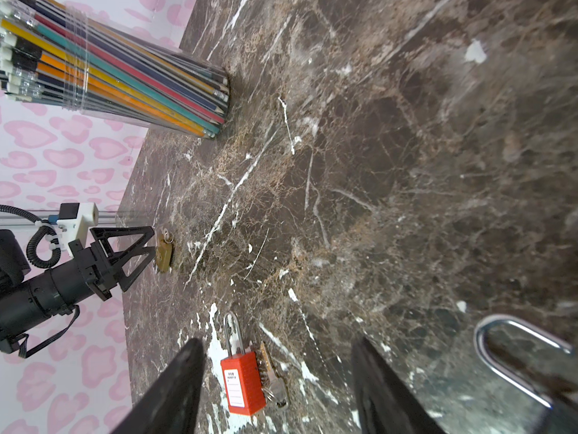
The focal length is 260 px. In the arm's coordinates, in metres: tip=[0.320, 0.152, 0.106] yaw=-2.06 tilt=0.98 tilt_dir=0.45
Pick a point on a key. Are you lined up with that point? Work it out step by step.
Key: pixel (273, 377)
Going straight down, the gripper lands at: (393, 298)
Gap right in the picture: about -0.108 m
Gap up in the picture: about -0.088 m
Picture right, in the arm's axes = (cos(yaw), sin(yaw)) = (cos(-2.06), sin(-2.06)) = (-0.470, -0.883)
Picture up, in the arm's axes = (-sin(yaw), cos(yaw)) = (0.883, -0.470)
Move = gap right * picture right + gap up * picture up = -0.108 * (-0.470, -0.883) + (-0.088) * (0.883, -0.470) = (-0.027, 0.137) m
New position = tip + move = (0.320, 0.152) + (-0.027, 0.137) = (0.293, 0.289) m
Distance to move = sqrt((-0.027)^2 + 0.137^2) = 0.140 m
Lined up (within 0.02 m)? 0.140 >= 0.02, so no
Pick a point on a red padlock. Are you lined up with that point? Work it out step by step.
Red padlock: pixel (242, 381)
Going straight down, the gripper lands at: (393, 298)
Gap right in the picture: about -0.132 m
Gap up in the picture: about -0.095 m
Picture right, in the arm's axes = (cos(yaw), sin(yaw)) = (cos(-2.06), sin(-2.06)) = (-0.470, -0.883)
Picture up, in the arm's axes = (-sin(yaw), cos(yaw)) = (0.883, -0.470)
Move = gap right * picture right + gap up * picture up = -0.132 * (-0.470, -0.883) + (-0.095) * (0.883, -0.470) = (-0.022, 0.161) m
New position = tip + move = (0.320, 0.152) + (-0.022, 0.161) = (0.298, 0.313) m
Distance to move = sqrt((-0.022)^2 + 0.161^2) = 0.162 m
Lined up (within 0.02 m)? 0.162 >= 0.02, so no
